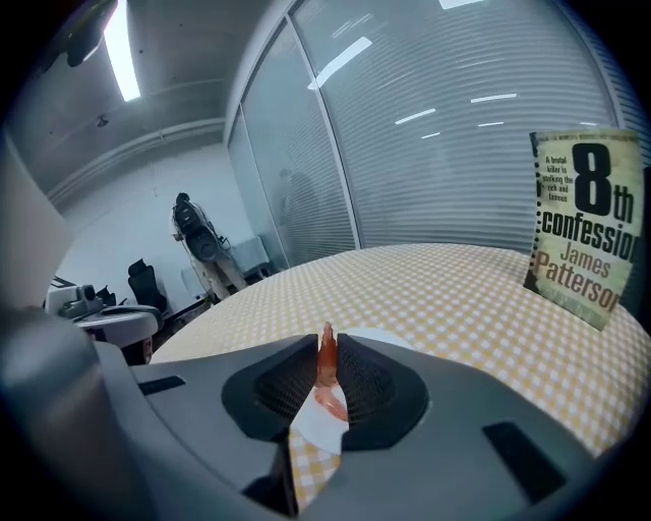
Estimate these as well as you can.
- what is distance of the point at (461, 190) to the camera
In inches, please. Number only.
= 14.9
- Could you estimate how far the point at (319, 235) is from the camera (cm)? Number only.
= 106.5
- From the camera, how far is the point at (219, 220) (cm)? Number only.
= 212.4
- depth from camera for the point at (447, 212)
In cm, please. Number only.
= 44.3
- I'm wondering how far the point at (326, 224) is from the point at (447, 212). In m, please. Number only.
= 0.673
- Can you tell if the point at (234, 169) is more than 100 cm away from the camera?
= Yes.
